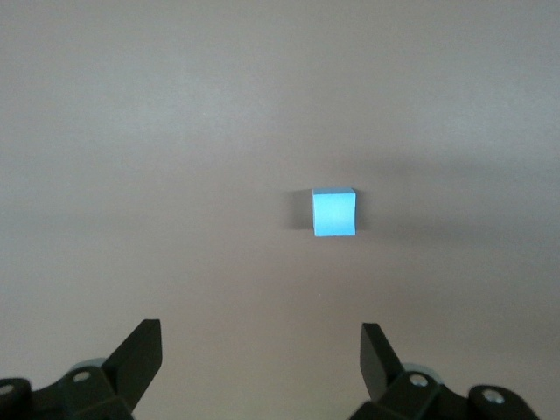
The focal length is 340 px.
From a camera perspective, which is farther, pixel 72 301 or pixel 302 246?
pixel 72 301

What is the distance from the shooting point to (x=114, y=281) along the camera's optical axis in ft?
1.94

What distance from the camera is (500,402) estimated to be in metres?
0.09

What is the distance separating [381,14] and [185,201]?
406mm

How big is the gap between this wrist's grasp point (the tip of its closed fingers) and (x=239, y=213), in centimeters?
40.0

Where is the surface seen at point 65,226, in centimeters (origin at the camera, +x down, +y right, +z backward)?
(2.1, -37.1, -57.3)

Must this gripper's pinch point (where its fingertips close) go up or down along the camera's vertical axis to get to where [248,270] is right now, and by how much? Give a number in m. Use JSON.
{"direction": "down", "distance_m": 0.034}

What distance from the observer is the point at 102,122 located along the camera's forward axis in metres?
0.53

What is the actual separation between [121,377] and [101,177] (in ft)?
1.68

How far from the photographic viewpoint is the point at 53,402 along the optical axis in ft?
0.33

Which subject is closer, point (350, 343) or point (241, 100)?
point (241, 100)

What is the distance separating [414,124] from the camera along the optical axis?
1.678 feet

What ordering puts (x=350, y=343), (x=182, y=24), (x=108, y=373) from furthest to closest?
(x=350, y=343) > (x=182, y=24) > (x=108, y=373)

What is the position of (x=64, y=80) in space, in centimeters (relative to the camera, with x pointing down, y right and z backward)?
(-20.6, -33.8, -52.0)

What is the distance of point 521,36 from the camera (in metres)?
0.48

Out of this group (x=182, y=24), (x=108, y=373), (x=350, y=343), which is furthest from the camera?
(x=350, y=343)

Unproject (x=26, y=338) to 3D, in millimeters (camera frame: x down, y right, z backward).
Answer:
(231, -476, -626)

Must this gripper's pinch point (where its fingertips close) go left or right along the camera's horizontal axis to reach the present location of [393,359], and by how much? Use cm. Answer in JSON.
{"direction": "right", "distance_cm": 5.0}

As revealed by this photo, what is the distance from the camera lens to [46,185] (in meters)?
0.56

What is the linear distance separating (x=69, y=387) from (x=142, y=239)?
504 millimetres

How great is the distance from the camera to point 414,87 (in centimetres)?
49.9

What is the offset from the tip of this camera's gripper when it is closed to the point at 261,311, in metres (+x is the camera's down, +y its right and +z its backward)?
(0.108, -0.027, -0.427)

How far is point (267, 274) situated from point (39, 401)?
480 millimetres

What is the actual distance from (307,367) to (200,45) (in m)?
0.57

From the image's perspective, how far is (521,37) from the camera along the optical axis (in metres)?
0.48

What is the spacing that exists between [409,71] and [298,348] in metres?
0.49

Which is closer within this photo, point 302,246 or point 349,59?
point 349,59
